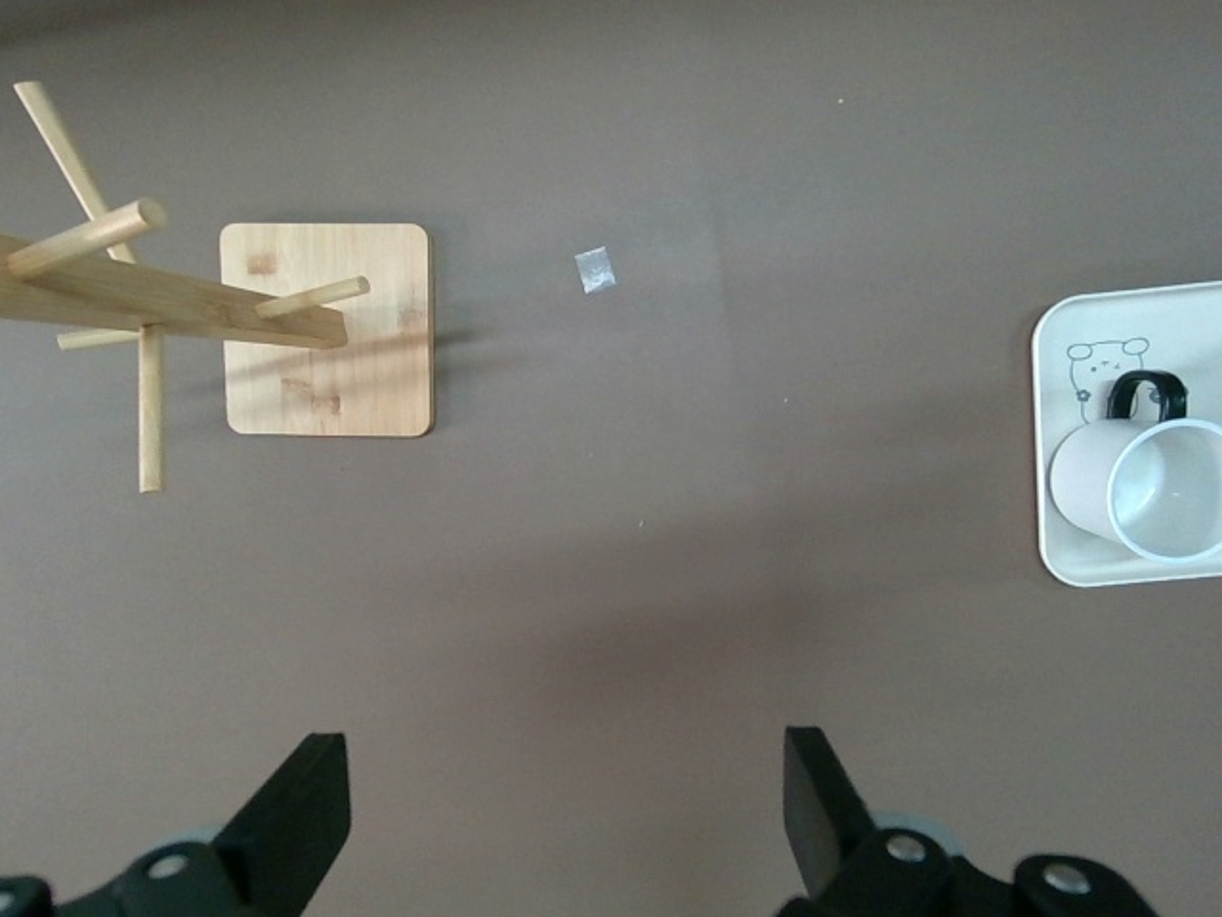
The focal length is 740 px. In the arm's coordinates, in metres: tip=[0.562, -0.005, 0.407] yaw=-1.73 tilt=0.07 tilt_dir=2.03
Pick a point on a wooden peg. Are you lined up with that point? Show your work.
Wooden peg: pixel (138, 218)
Going straight down, the gripper lands at: (634, 479)
Error right in the picture ≈ -0.146 m
Error up in the picture ≈ 0.134 m
Picture right, in the arm's axes = (cos(yaw), sin(yaw)) = (cos(-1.73), sin(-1.73)) = (-0.159, -0.987)
Picture up, in the arm's axes = (-sin(yaw), cos(yaw)) = (0.987, -0.159)
Move = error right × picture right + error up × picture up = -0.146 × (-0.159, -0.987) + 0.134 × (0.987, -0.159) = (0.155, 0.123) m
Target = tip + move = (0.562, -0.005) + (0.155, 0.123) = (0.717, 0.118) m
Distance to move = √(0.155² + 0.123²) = 0.198 m
Lined up (within 0.02 m)? 0.198 ≥ 0.02, so no
